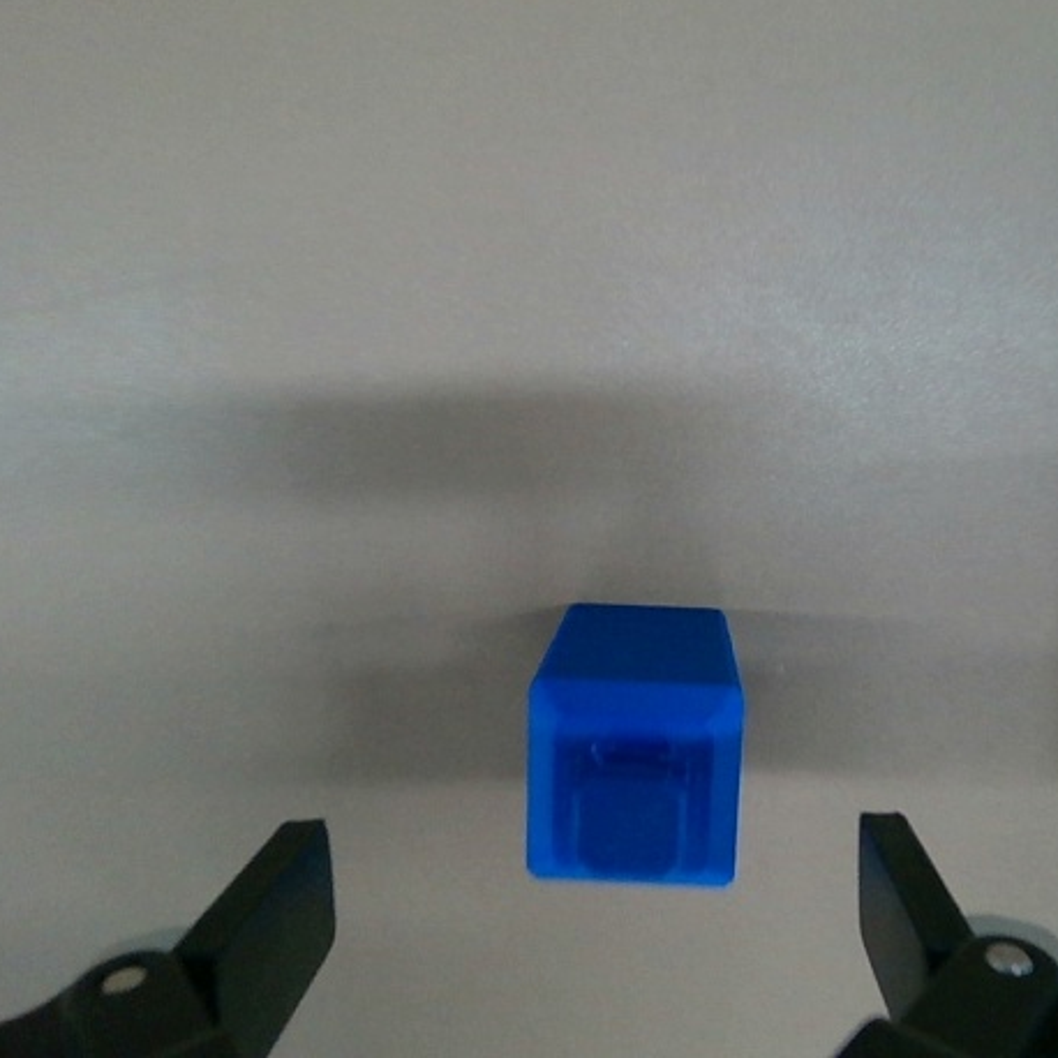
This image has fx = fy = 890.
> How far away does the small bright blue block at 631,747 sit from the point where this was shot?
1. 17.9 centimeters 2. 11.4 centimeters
1. 17.9 centimeters
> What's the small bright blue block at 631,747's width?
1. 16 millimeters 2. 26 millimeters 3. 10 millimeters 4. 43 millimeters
4. 43 millimeters
